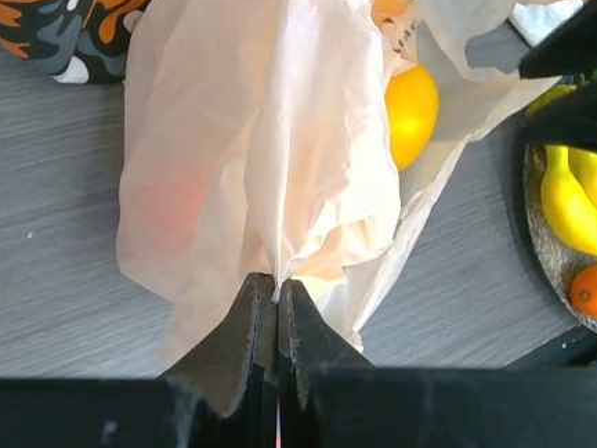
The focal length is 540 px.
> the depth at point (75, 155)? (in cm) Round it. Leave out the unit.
33
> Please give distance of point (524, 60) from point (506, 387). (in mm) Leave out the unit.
333
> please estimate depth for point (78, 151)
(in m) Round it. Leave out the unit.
0.33
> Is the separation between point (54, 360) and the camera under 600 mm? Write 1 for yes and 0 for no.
1
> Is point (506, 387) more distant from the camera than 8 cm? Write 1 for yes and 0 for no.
0
